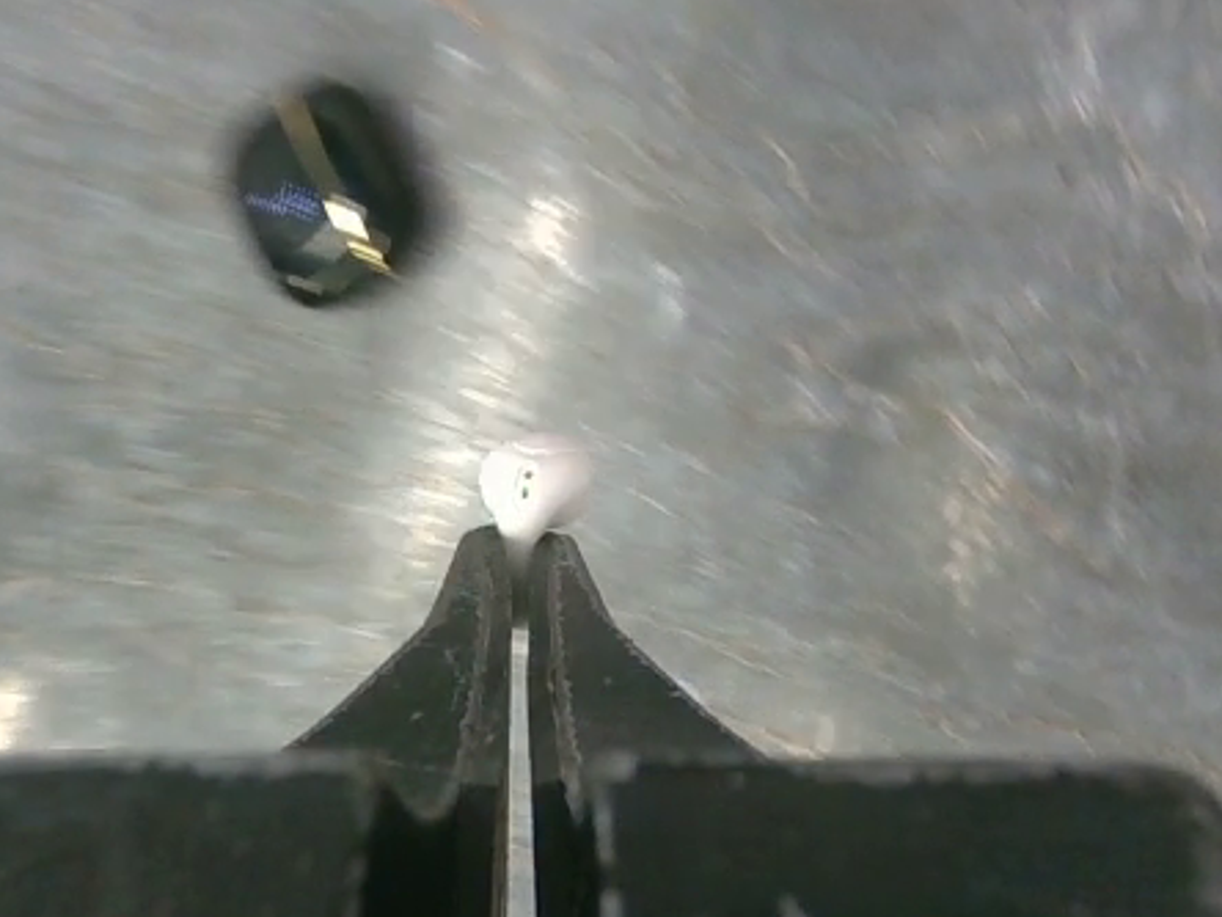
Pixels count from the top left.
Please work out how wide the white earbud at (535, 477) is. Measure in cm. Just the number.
1.5
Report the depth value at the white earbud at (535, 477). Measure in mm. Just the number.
145
